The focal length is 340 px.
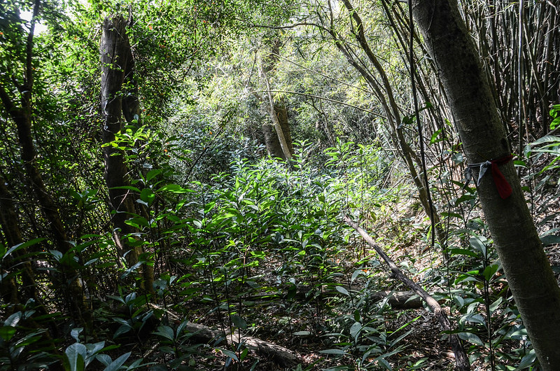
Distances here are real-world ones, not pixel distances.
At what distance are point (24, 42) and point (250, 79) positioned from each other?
6.04 m

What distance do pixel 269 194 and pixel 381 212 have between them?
1.76m

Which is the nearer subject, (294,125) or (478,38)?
(478,38)

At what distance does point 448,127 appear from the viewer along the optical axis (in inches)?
116

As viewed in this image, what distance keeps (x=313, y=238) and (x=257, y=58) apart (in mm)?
5647

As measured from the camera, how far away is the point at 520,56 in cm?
200

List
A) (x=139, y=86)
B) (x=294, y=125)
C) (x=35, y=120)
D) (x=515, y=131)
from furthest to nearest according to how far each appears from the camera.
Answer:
(x=294, y=125)
(x=139, y=86)
(x=515, y=131)
(x=35, y=120)

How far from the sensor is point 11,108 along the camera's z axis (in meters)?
1.58

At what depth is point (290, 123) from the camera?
458 inches

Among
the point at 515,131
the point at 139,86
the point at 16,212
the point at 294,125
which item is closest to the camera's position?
the point at 16,212

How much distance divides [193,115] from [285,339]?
5.85 metres

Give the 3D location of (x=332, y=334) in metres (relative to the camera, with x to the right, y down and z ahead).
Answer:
(0.23, 0.66, 1.49)

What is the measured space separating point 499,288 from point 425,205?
2.87 feet

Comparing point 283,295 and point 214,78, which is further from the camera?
point 214,78

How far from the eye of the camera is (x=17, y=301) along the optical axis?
134 centimetres

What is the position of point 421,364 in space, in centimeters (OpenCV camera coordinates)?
(54, 69, 129)

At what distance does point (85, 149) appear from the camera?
2.89m

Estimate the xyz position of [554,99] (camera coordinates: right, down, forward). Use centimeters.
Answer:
(214, -67, 262)

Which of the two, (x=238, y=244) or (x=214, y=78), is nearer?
(x=238, y=244)

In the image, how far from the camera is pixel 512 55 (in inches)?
99.3

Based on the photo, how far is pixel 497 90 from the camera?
8.50 feet

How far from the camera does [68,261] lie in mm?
1317

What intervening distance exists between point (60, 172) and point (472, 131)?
2.42 meters
